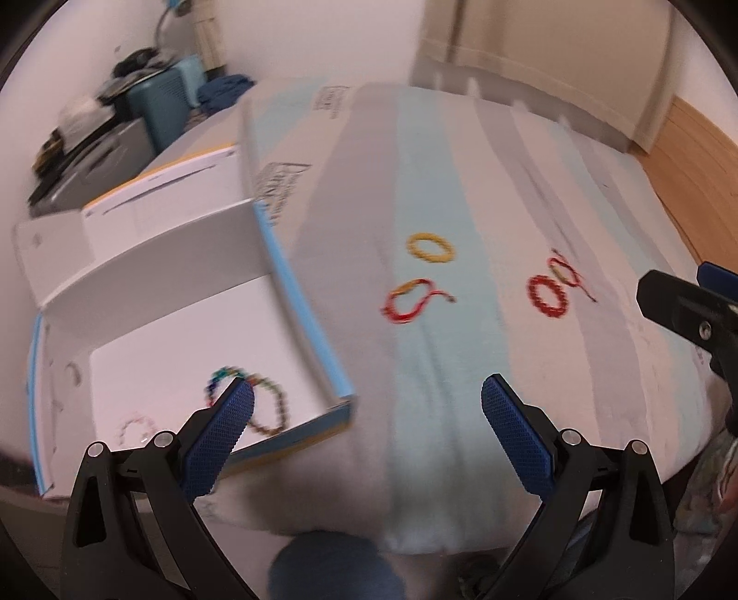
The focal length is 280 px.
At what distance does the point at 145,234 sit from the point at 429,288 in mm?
502

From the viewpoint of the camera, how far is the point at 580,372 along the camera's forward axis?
0.307m

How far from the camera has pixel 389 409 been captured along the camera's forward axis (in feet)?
0.920

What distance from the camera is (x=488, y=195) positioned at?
1.733 feet

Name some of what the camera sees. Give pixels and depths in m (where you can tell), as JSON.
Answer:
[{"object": "striped bed cover", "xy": [461, 369], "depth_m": 0.309}, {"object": "yellow ring", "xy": [431, 248]}, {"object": "multicoloured beaded bracelet", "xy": [258, 402]}, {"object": "open white box", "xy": [194, 323], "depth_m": 0.315}, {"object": "red beaded ring", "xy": [548, 297]}]

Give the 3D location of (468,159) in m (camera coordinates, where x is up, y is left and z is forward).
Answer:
(0.359, -0.256, 0.616)

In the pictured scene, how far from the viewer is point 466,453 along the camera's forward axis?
25.7 centimetres

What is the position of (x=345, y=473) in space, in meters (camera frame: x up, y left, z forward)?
(-0.166, 0.021, 0.241)

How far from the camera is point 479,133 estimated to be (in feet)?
2.374

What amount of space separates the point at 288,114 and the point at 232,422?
0.937 metres

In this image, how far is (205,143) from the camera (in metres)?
0.630

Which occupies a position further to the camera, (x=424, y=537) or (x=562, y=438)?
(x=424, y=537)

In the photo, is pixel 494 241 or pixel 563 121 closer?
pixel 494 241

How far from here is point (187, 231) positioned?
0.833 feet

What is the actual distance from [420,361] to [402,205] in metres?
0.288

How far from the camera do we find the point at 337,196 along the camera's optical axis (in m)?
0.479

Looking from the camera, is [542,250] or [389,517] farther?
[542,250]

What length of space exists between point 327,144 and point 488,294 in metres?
0.523
